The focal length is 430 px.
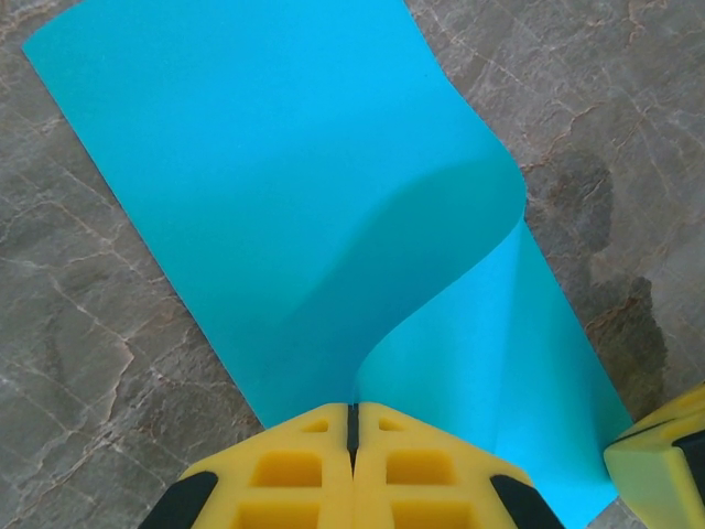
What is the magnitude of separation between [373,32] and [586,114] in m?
0.07

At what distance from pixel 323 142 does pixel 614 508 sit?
14.2 cm

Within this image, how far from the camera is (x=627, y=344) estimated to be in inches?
5.44

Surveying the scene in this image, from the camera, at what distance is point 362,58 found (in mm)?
121

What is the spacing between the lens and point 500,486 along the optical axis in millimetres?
60

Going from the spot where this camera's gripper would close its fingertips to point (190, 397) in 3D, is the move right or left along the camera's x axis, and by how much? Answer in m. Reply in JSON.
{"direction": "left", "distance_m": 0.040}

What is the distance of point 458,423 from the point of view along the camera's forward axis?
118mm

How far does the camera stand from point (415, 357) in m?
0.12

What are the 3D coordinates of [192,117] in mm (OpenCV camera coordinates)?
(-39, -37, 108)

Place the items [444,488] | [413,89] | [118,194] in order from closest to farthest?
[444,488] → [118,194] → [413,89]

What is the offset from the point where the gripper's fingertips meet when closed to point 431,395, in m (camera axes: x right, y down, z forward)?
(0.021, 0.000, 0.022)

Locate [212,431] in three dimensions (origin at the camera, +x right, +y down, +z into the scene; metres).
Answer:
(-0.033, 0.041, 0.106)

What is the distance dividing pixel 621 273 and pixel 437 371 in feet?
0.24

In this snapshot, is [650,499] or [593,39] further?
[593,39]

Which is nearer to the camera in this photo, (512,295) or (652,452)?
(652,452)

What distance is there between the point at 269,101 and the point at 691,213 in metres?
0.14

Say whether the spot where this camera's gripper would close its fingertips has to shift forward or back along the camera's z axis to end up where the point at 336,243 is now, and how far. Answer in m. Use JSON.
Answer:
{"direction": "forward", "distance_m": 0.022}

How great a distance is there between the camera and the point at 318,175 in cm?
11.6

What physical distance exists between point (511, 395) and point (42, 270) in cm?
12.7

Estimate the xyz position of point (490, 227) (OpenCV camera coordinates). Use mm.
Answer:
(42, -11, 128)

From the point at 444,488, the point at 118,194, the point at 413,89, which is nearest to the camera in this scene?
the point at 444,488

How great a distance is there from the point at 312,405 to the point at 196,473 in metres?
0.05

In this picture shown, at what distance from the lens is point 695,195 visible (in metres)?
0.15

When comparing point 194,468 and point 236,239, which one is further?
point 236,239

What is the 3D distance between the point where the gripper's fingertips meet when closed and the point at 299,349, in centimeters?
2.6

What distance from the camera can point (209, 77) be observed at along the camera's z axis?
4.31 inches

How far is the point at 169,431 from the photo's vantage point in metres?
0.10
